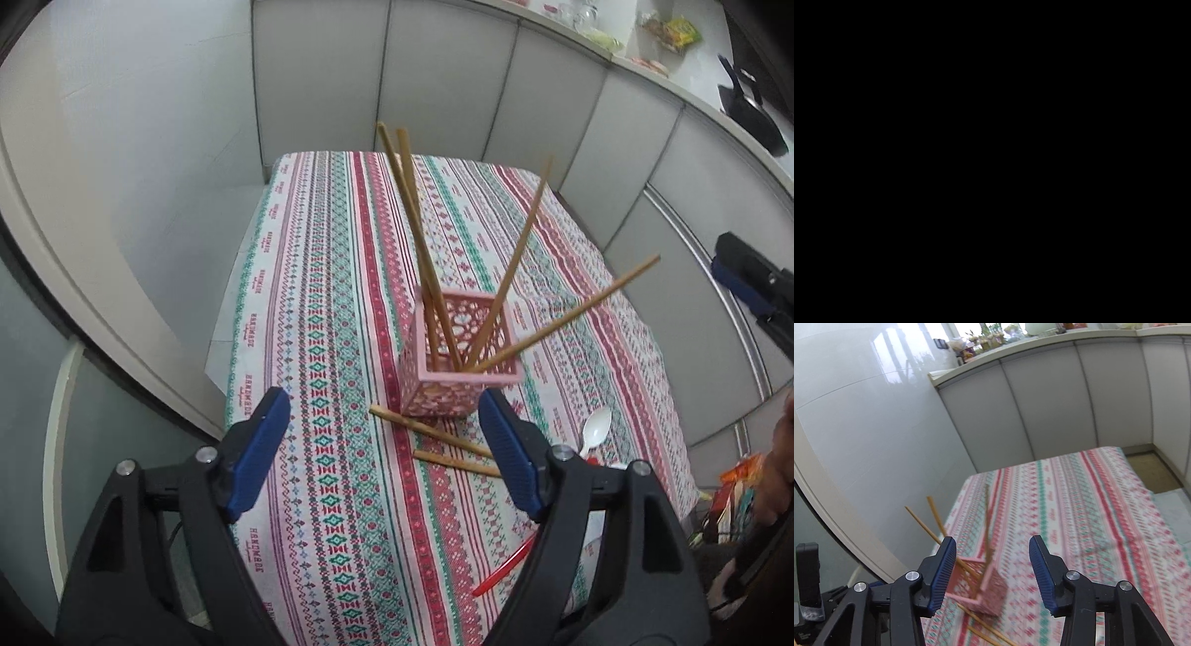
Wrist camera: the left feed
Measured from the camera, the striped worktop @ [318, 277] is 0.357 m away.
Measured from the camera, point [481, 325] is 0.245 m away.
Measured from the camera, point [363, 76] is 0.706 m away.
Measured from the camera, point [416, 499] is 0.223 m away.
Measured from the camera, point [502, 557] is 0.190 m away.
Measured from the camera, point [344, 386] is 0.278 m away.
